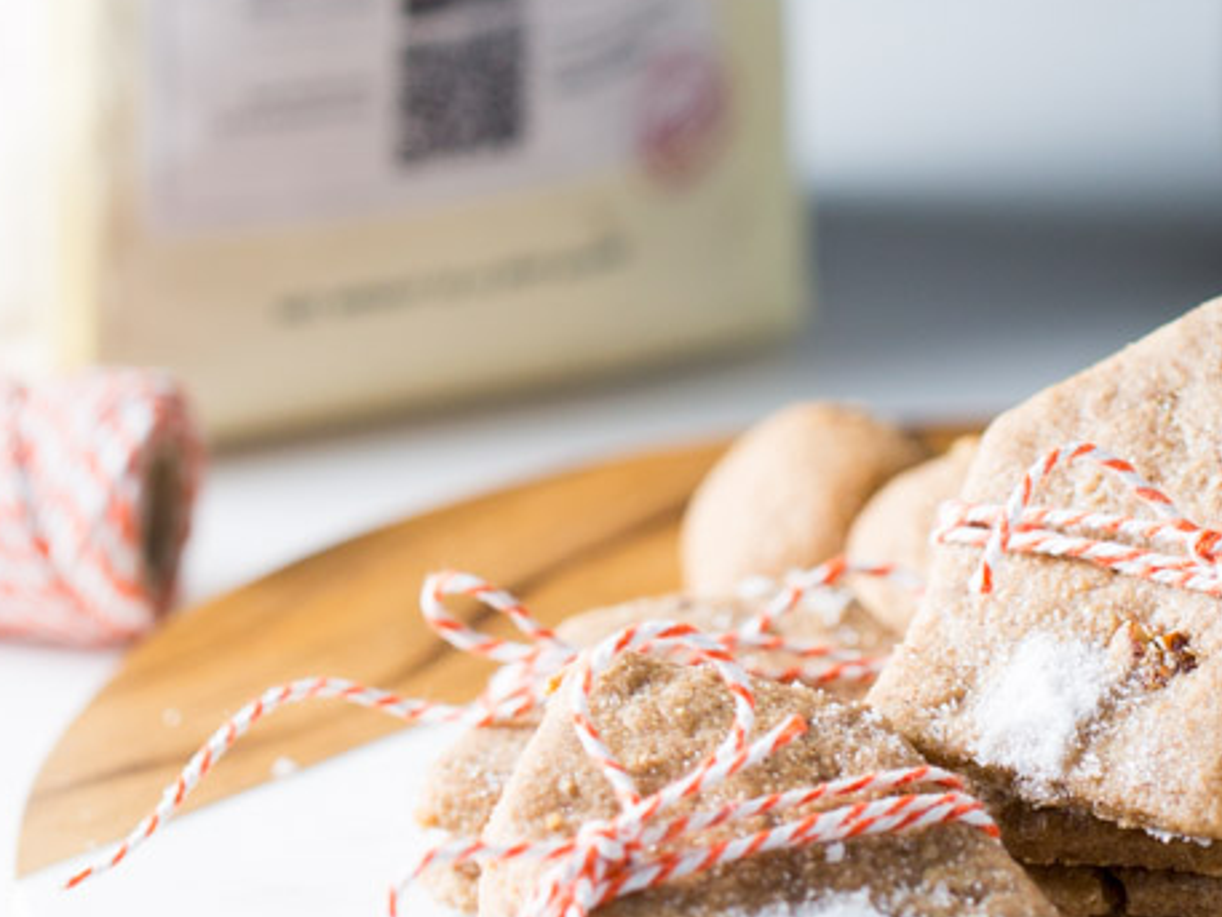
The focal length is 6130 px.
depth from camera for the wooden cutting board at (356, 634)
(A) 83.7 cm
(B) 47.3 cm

A

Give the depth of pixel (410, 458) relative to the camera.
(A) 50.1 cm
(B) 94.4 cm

B

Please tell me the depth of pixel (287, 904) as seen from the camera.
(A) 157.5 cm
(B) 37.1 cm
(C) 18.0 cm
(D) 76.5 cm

D

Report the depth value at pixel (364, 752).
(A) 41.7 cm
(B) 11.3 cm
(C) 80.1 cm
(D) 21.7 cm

C

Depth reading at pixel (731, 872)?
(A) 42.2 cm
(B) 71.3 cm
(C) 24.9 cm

B

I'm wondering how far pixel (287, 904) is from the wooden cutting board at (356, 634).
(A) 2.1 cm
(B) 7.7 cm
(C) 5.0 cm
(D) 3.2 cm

B

